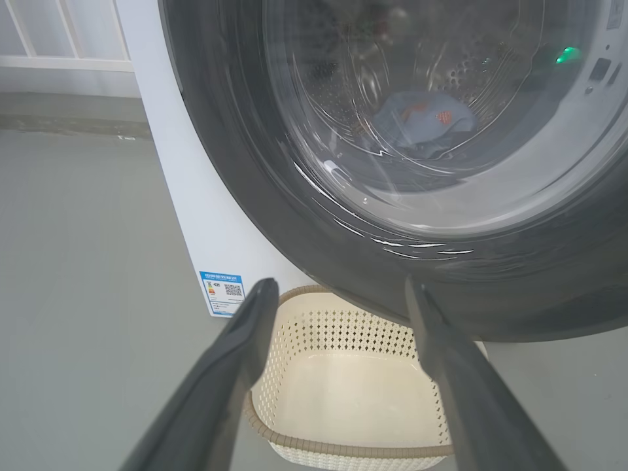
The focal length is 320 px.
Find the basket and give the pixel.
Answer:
[351, 451]

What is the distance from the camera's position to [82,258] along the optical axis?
665 millimetres

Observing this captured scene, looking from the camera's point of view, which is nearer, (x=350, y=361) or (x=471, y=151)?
(x=471, y=151)

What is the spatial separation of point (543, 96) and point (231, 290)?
1.578 ft

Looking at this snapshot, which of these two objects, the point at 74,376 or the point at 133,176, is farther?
the point at 133,176

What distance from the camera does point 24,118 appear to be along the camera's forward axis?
1004 mm

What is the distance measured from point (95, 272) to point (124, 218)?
15.5 centimetres

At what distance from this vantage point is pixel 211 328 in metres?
0.553

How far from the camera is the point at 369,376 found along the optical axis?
0.489 metres

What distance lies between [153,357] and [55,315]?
0.203 metres

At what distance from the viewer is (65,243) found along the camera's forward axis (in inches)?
27.23

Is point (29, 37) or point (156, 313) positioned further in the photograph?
point (29, 37)

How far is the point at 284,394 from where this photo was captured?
18.12 inches

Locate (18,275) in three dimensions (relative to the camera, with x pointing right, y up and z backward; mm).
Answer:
(-548, -75, -628)

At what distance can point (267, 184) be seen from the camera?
33.9cm

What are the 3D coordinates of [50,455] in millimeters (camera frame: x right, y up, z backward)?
(-325, -272, -409)

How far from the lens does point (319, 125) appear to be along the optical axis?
0.328 meters

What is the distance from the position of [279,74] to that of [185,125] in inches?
4.60
